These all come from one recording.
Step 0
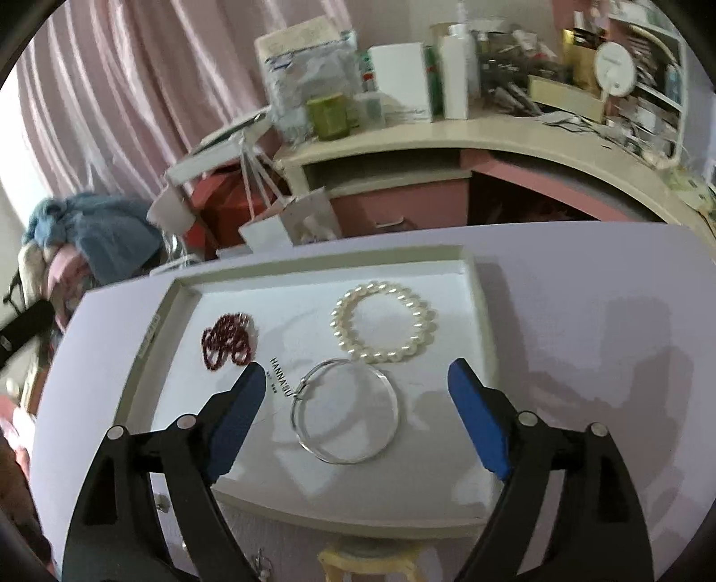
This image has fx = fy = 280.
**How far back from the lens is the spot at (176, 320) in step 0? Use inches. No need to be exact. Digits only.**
10

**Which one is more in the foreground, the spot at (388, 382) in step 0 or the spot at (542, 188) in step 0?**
spot at (388, 382) in step 0

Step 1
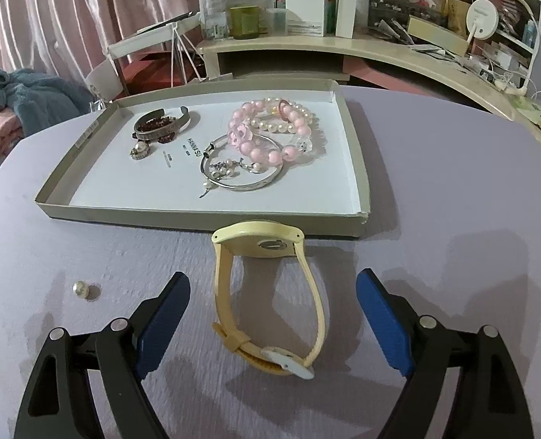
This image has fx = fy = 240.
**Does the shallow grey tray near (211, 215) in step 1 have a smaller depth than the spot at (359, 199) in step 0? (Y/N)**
Y

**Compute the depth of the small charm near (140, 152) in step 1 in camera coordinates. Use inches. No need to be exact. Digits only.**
8

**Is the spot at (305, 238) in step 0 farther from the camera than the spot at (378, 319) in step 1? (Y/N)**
Y

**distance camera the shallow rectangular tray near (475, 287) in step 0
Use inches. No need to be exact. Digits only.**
7

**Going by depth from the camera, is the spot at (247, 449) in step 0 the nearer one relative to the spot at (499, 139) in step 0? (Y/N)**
Y

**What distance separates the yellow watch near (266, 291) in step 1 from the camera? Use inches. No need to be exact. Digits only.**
5

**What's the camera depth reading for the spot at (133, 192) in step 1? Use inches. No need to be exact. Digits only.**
7

